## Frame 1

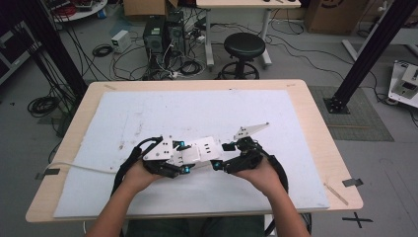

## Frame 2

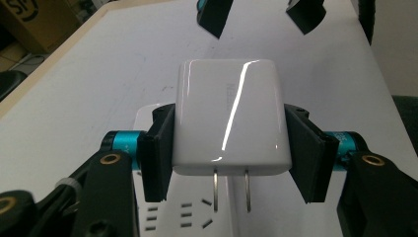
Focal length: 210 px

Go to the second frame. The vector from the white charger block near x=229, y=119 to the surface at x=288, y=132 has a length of 26 mm.
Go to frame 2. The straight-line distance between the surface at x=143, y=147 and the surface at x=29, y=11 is 2522 mm.
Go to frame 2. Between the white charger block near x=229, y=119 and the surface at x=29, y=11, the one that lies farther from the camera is the surface at x=29, y=11.
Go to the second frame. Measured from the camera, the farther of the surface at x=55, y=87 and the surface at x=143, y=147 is the surface at x=55, y=87.
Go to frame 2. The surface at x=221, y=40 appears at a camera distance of 325 mm.
